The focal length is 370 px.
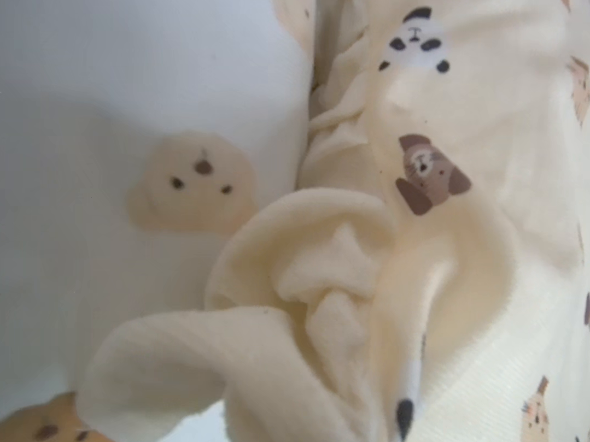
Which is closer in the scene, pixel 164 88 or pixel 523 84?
pixel 164 88

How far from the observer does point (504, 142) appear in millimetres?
142

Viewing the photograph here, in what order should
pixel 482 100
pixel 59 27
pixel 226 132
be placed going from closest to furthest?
pixel 59 27 → pixel 226 132 → pixel 482 100

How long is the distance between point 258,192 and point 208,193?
20mm

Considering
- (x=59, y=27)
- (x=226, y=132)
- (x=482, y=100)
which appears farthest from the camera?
(x=482, y=100)

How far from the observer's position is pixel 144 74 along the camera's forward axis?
10.4cm

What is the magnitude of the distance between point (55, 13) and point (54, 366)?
0.274 ft

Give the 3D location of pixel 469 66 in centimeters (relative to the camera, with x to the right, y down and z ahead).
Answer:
(7.3, -6.0, 14.7)

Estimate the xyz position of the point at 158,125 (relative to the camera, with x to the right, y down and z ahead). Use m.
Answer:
(-0.037, -0.025, 0.108)

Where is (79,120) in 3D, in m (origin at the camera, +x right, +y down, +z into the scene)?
(-0.052, -0.023, 0.097)

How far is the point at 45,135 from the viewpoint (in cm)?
9.3

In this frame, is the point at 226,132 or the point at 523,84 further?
the point at 523,84

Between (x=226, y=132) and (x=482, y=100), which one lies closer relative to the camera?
(x=226, y=132)

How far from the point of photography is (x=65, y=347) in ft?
0.35

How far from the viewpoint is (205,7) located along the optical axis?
0.11 m

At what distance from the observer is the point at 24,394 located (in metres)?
0.10

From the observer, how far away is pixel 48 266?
0.327 ft

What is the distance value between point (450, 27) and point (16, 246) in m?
0.16

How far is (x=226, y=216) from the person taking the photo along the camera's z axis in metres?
0.13

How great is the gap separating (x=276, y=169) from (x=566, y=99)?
0.14 meters

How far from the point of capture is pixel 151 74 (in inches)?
4.14

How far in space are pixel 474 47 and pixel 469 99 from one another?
0.082 feet
